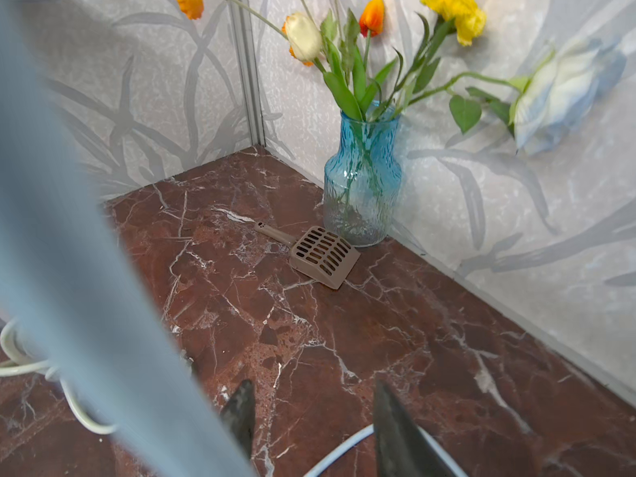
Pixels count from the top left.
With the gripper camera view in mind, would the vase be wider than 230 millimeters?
No
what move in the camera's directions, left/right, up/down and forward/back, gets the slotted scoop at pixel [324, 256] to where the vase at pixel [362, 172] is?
Right by 55 millimeters, up by 119 millimeters, back by 23 millimeters
